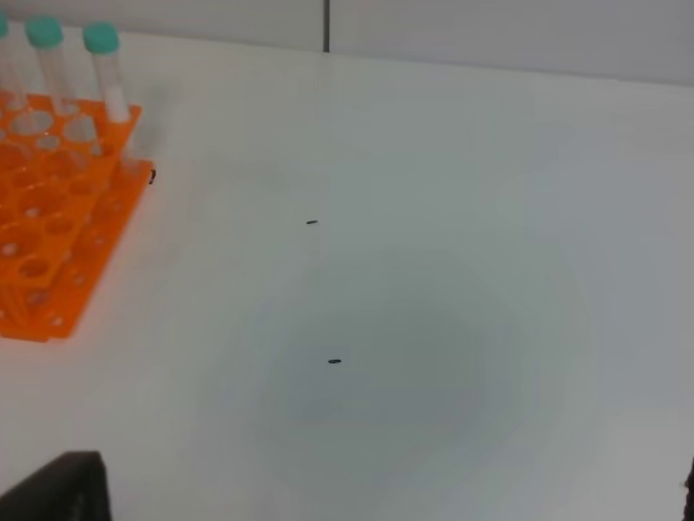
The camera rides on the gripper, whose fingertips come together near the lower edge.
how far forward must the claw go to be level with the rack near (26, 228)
About 326 millimeters.
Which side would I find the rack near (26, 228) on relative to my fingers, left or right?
My answer: left.
